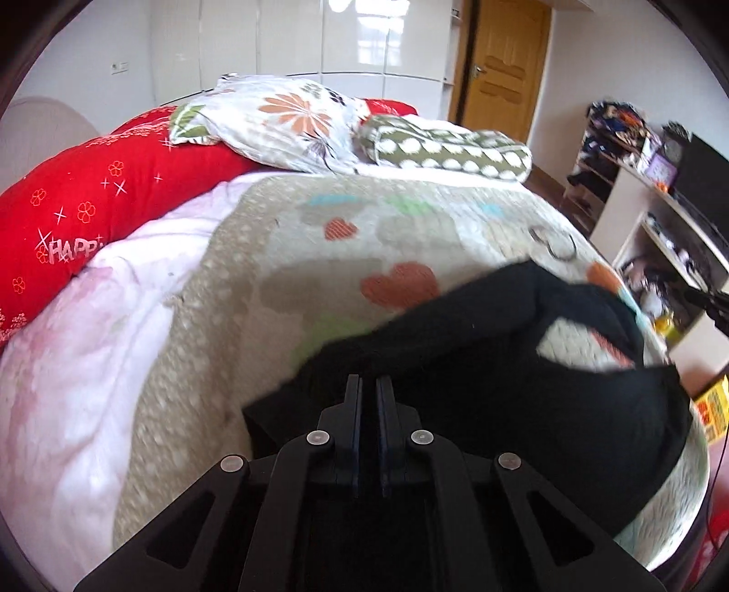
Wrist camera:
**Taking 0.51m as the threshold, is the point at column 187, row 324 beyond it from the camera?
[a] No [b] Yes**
[a]

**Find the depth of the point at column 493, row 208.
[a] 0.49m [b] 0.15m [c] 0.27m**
[a]

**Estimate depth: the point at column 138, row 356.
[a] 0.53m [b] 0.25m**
[b]

